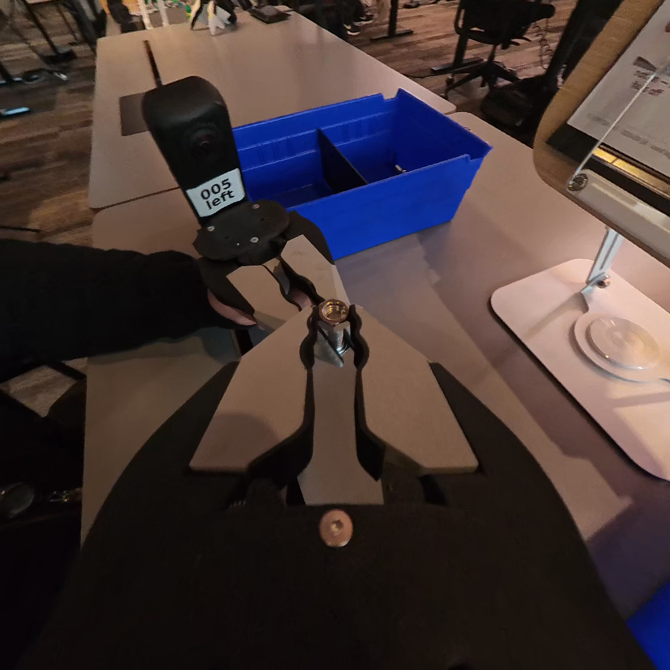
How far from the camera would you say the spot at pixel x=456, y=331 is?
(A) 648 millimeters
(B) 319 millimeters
(B)
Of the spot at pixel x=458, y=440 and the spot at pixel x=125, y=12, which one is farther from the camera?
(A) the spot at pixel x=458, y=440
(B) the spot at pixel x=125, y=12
(B)
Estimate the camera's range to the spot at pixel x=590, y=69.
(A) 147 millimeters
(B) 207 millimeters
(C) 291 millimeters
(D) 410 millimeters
(B)
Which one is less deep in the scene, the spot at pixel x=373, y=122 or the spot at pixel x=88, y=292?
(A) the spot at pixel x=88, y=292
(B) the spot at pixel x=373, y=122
(A)
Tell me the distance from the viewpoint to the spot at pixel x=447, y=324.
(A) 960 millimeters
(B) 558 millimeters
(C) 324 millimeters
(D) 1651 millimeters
(C)
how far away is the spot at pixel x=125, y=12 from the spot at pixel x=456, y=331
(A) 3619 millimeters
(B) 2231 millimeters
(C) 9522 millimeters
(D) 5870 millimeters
(B)
